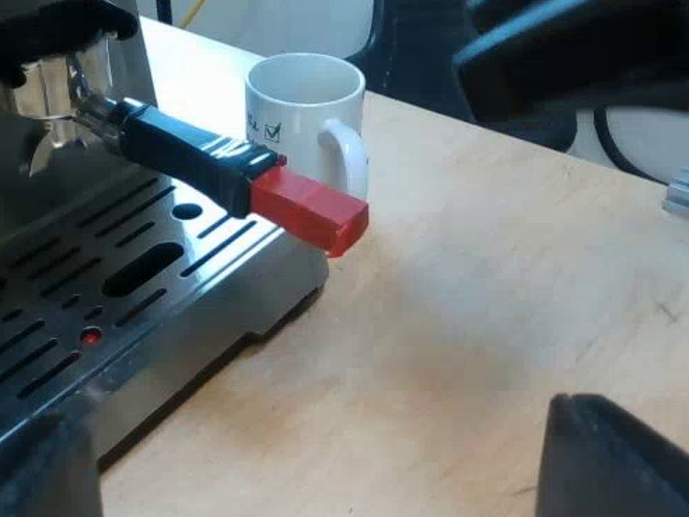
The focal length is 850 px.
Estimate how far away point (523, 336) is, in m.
0.512
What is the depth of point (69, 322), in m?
0.425
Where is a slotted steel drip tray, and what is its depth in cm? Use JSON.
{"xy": [98, 311], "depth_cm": 43.6}
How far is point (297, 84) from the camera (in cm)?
60.7
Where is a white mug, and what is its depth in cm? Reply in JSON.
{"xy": [319, 145], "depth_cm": 55.3}
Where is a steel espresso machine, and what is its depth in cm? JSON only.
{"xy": [58, 250], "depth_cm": 47.2}
